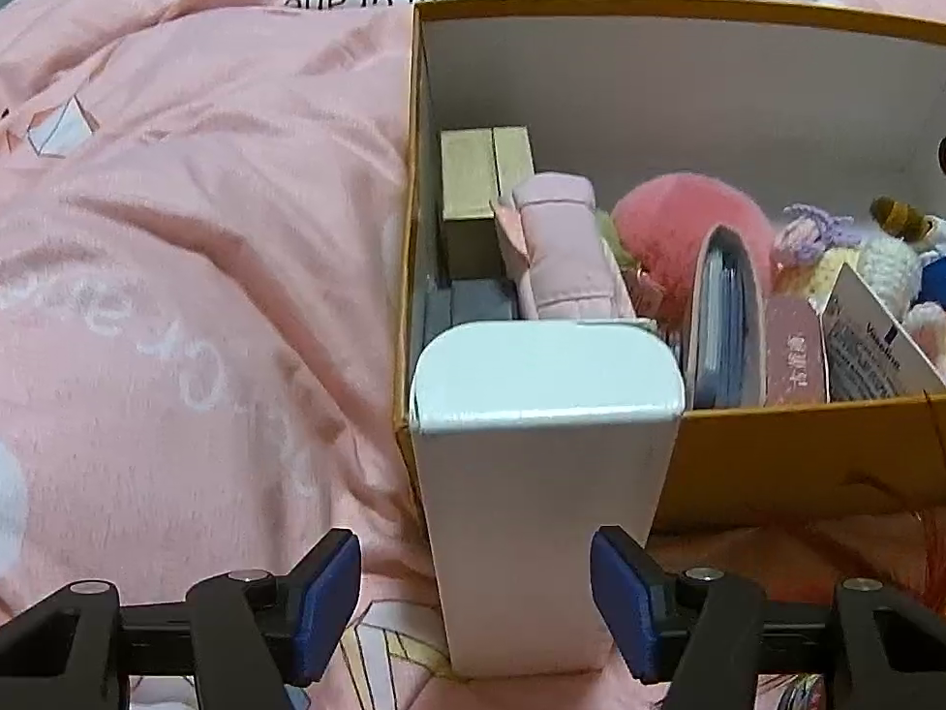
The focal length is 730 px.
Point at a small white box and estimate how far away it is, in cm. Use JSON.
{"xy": [543, 427], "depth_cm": 15.3}
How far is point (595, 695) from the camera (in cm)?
24.7
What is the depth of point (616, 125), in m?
0.37
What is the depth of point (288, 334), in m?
0.27
